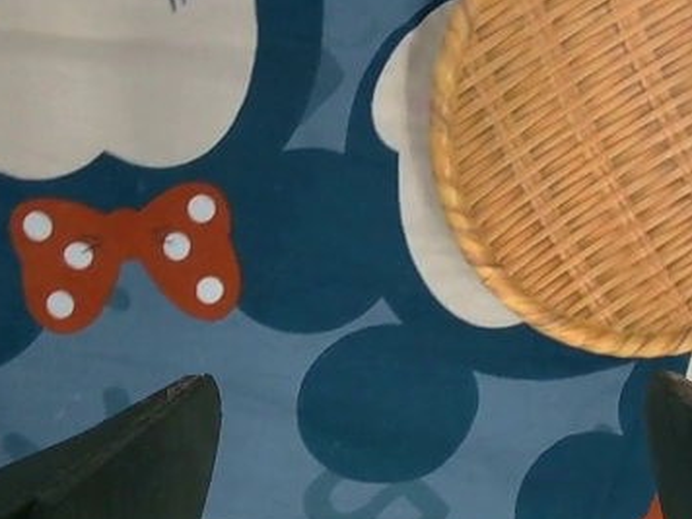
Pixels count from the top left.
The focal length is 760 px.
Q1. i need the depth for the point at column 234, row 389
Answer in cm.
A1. 29.8 centimetres.

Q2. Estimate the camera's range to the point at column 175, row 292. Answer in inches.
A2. 11.3 inches.

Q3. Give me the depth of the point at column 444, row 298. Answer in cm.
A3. 29.3 centimetres.

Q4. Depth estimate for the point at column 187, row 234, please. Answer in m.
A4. 0.282 metres.

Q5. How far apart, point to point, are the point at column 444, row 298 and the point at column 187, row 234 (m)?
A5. 0.098 metres.

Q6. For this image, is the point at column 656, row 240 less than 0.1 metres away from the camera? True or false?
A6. False.

